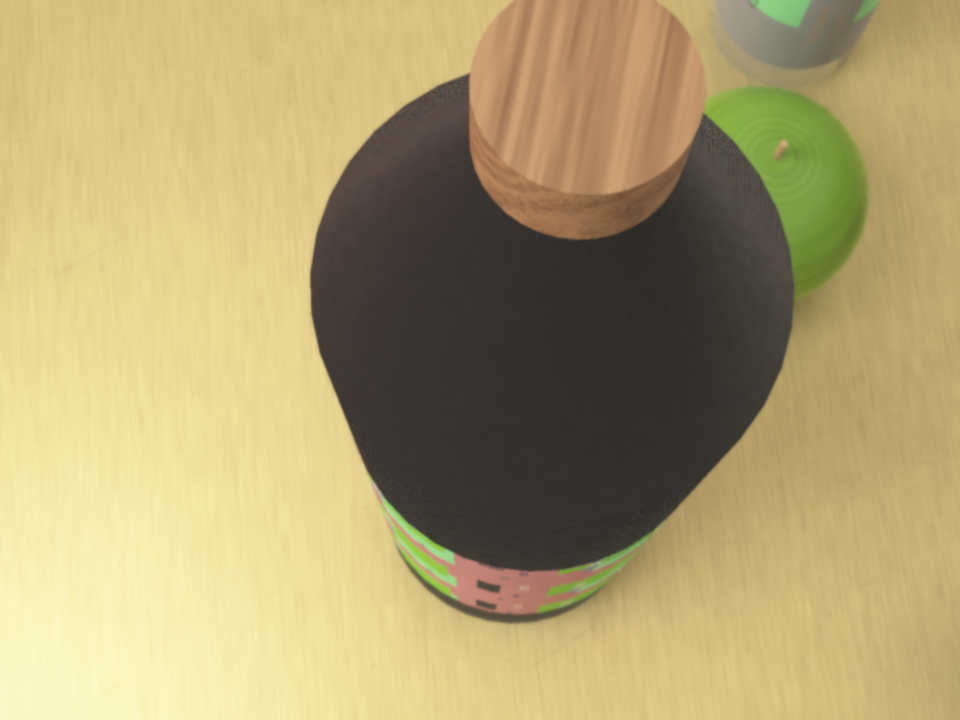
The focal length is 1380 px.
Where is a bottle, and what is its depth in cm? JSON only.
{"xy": [549, 304], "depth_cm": 20.1}
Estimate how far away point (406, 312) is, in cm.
22.0
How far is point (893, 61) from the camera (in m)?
0.519
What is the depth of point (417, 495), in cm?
26.0
